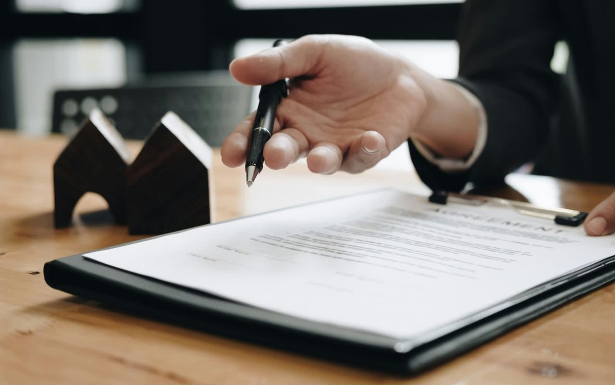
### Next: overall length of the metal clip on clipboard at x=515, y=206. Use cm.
My estimate is 11.3 centimeters.

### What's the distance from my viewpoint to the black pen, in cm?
Around 64.0 centimeters.

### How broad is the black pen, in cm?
1.4 centimeters or so.

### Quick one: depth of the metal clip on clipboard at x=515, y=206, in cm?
Close to 68.9 centimeters.

